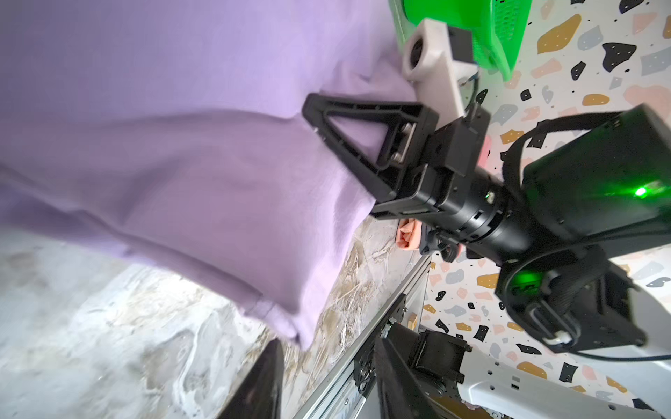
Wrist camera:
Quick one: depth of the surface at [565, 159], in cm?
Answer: 13.8
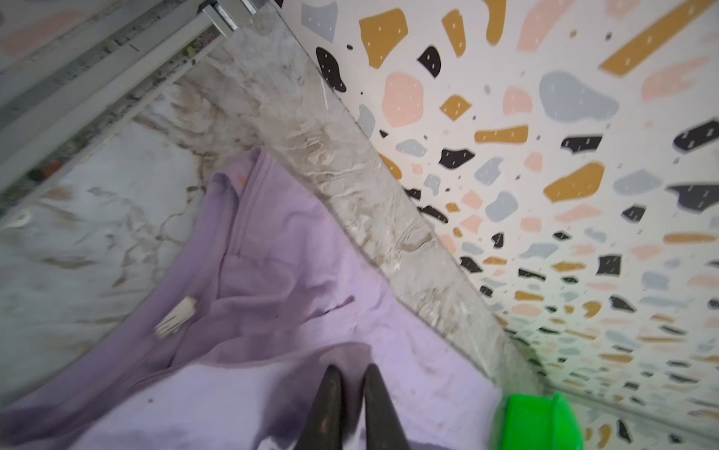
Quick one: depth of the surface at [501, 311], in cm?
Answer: 59.7
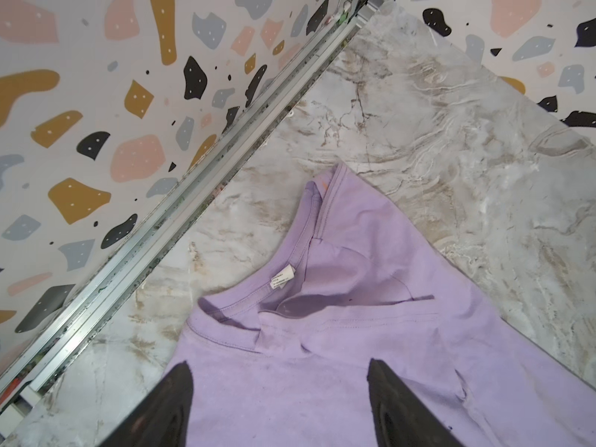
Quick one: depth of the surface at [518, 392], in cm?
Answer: 27.4
